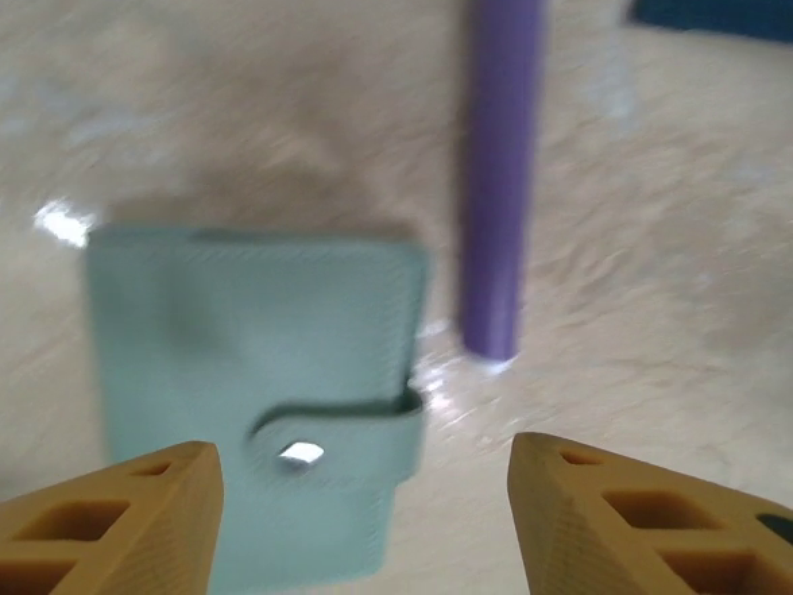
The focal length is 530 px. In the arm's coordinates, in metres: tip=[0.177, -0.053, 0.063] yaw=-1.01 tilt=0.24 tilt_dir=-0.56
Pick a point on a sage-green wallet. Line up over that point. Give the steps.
Sage-green wallet: pixel (254, 352)
Spot straight below the gripper: (330, 365)
Offset right in the picture ≈ -0.018 m
Offset up in the picture ≈ 0.004 m
Picture right, in the arm's axes = (cos(yaw), sin(yaw)) = (cos(-1.01), sin(-1.01)) = (0.532, -0.847)
Picture up, in the arm's axes = (-sin(yaw), cos(yaw)) = (0.847, 0.532)
Move = offset right * picture right + offset up * picture up = -0.018 * (0.532, -0.847) + 0.004 * (0.847, 0.532) = (-0.006, 0.017) m
New position = tip + move = (0.177, -0.053) + (-0.006, 0.017) = (0.171, -0.036) m
Length of the move = sqrt((-0.006)^2 + 0.017^2) = 0.018 m
Lined up to begin with (within 0.02 m)? 0.018 < 0.02, so yes
